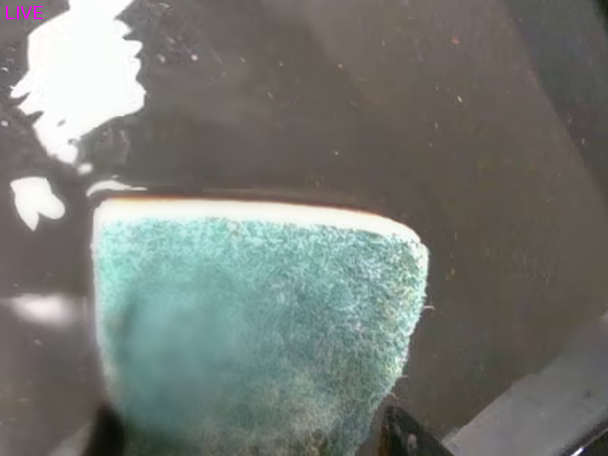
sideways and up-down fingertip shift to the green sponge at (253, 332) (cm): right by 0.1; up by 2.1
